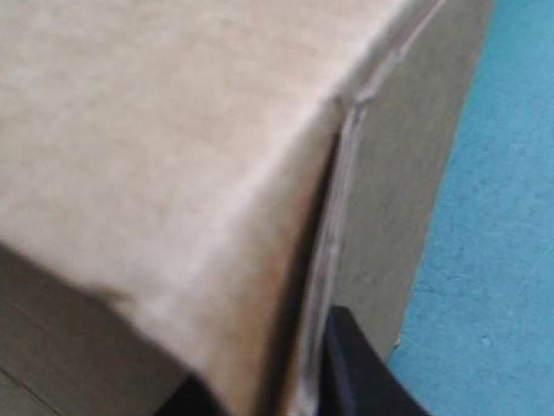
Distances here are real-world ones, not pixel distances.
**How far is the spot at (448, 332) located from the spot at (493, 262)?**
3.8 cm

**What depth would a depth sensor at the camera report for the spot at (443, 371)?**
24.0 cm

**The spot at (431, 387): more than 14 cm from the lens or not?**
Yes

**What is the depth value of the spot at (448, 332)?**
24.8 cm

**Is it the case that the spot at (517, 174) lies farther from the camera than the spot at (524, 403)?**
Yes

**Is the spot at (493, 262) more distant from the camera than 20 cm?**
Yes

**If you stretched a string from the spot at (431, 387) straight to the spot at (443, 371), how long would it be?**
0.8 cm

